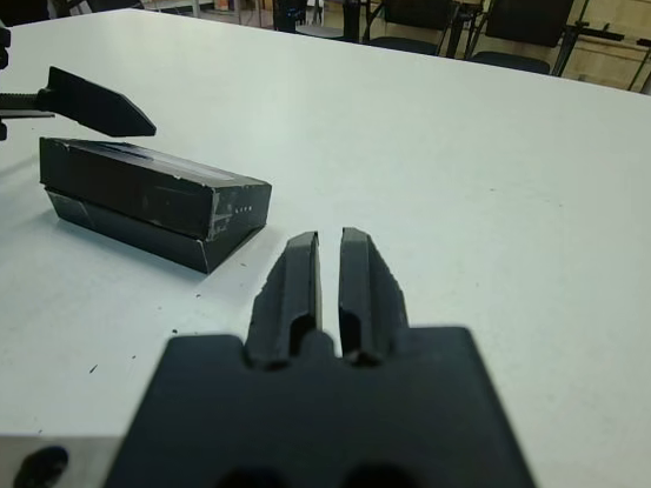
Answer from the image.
How far back from the lens is the spot at pixel column 637, row 61?
Answer: 168.9 cm
Is the box near column 125, row 229 farther from the camera than the spot at pixel column 551, row 45?
Answer: no
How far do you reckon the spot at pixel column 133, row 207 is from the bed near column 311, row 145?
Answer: No bed in view, so I can't say.
